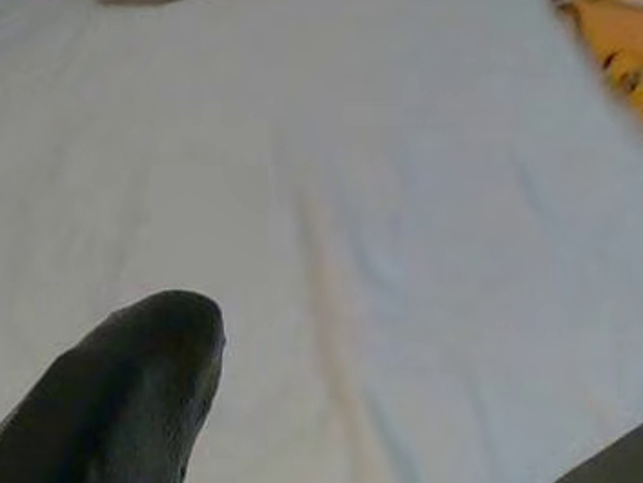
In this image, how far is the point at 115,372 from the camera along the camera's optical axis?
0.249 feet

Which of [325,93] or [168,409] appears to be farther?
[325,93]

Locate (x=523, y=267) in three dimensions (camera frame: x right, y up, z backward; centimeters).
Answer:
(11.5, -1.5, -41.7)

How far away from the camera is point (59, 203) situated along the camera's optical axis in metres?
0.602

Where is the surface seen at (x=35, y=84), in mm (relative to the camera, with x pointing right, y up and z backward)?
(-307, 169, -836)

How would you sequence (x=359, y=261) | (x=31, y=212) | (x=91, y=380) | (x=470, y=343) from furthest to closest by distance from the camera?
(x=31, y=212), (x=359, y=261), (x=470, y=343), (x=91, y=380)

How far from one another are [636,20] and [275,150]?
0.327m

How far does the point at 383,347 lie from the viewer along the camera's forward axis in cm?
39.3

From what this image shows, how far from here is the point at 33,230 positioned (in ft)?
1.888

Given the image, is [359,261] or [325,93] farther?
[325,93]

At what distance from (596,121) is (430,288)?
0.666 feet

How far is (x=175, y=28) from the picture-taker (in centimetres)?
87.4

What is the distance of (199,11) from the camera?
2.975 ft

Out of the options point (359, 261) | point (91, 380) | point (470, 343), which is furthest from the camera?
point (359, 261)

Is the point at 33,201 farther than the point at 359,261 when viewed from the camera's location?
Yes

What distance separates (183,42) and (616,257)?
1.894ft

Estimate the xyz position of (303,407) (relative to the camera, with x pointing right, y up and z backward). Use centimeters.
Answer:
(-0.9, -8.3, -37.1)

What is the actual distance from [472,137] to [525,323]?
0.661 ft

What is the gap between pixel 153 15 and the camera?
3.055 feet

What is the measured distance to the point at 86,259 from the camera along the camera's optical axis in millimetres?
526

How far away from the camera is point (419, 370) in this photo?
373 millimetres

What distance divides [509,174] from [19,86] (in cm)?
58.3

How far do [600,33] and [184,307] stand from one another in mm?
606
